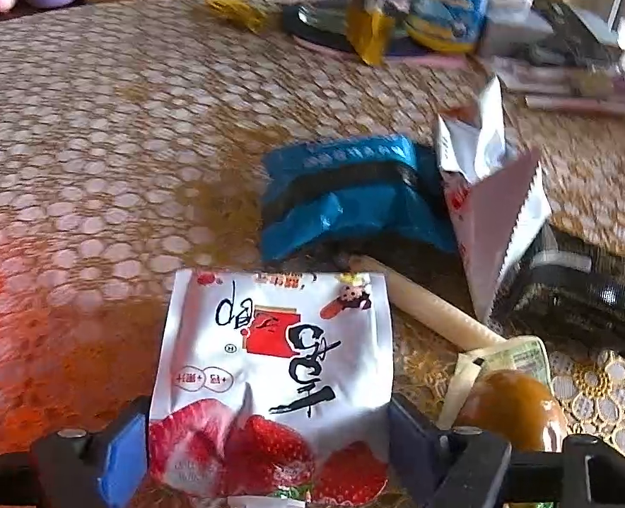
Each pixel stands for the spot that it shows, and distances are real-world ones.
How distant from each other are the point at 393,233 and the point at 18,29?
0.38m

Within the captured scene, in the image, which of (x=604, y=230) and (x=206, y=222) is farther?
(x=604, y=230)

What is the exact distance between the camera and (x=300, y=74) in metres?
0.34

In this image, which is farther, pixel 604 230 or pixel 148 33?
pixel 148 33

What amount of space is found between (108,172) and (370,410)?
0.601 ft

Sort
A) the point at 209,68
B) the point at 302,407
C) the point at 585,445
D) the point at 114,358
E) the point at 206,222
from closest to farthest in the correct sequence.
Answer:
the point at 585,445 < the point at 302,407 < the point at 114,358 < the point at 206,222 < the point at 209,68

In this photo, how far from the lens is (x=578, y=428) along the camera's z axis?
17.3 centimetres

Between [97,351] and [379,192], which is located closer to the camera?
[97,351]

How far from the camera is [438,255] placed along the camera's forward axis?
0.740 ft

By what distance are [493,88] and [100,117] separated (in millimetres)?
216

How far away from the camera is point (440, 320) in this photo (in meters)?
0.19

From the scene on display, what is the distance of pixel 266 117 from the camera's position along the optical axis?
0.969 ft

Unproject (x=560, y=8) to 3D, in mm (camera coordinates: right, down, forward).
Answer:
(232, -228, 414)

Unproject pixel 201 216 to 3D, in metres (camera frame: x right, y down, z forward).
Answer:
(-0.049, -0.017, 0.231)

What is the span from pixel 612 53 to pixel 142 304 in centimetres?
45.1

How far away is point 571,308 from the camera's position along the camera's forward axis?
0.19 meters

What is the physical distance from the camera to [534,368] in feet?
0.53

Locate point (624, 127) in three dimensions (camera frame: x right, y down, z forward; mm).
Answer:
(251, -103, 363)

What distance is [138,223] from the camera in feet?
0.73

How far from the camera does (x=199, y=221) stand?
0.23m

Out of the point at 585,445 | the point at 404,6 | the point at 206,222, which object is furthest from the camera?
the point at 404,6

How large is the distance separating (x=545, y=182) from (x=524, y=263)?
102mm

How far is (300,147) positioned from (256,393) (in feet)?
0.43
